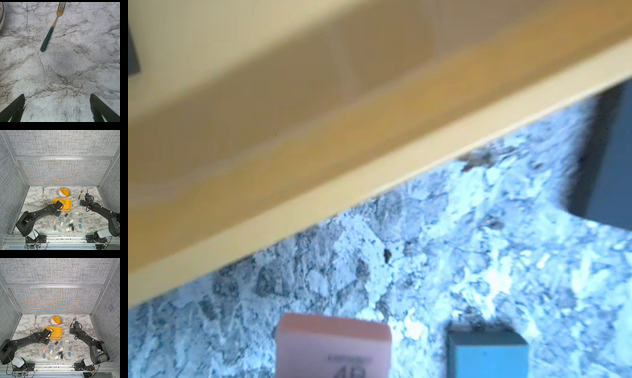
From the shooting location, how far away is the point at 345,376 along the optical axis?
8.1cm

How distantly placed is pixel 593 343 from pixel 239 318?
0.408 feet

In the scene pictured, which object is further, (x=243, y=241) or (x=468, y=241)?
(x=468, y=241)

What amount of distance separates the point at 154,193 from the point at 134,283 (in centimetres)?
6.2

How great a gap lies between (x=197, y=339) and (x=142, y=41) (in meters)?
0.098

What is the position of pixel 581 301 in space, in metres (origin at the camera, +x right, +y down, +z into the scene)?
(0.067, 0.036, 0.151)

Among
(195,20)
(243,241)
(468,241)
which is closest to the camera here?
(243,241)

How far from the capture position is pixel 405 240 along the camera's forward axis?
0.141m

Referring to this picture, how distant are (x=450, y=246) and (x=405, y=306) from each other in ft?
0.082

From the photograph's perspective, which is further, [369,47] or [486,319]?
[486,319]

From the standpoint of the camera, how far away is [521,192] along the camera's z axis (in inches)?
5.64

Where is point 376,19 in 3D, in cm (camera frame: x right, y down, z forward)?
(-0.2, -5.0, 12.6)

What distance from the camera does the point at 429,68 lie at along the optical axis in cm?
13.0

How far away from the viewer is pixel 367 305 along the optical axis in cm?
14.3

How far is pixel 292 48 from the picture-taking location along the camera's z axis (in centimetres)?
12.4

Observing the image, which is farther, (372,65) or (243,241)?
(372,65)

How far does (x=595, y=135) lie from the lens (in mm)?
141

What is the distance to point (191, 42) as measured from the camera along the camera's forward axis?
0.392ft

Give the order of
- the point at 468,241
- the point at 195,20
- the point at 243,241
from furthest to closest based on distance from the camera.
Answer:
the point at 468,241, the point at 195,20, the point at 243,241

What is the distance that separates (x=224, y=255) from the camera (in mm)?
72

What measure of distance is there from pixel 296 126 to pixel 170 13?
52mm

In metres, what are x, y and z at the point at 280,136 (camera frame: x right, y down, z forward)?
(-0.033, -0.016, 0.127)

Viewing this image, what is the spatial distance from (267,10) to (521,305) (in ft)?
0.412
